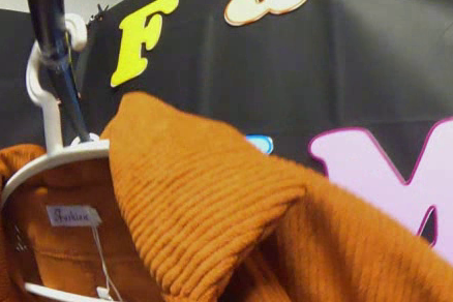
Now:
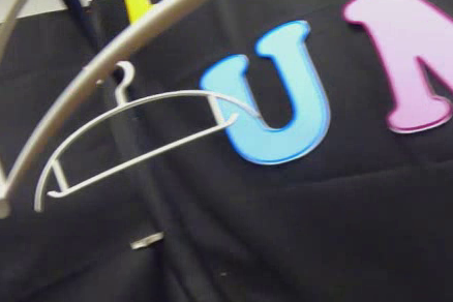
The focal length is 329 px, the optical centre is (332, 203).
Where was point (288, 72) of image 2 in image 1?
hidden
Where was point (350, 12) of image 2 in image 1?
[314, 146]
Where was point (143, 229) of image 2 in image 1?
hidden
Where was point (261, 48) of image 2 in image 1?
hidden
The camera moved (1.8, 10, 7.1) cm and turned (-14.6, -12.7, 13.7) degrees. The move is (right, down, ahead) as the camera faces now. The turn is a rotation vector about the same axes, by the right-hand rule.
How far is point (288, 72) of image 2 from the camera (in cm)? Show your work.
Match in image 1: hidden, so can't triangulate
Depth by eye ≈ 59.6 cm
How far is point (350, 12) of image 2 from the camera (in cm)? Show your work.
Match in image 1: (314, 146)
Lens distortion: too large to triangulate
Depth by eye ≈ 48.1 cm
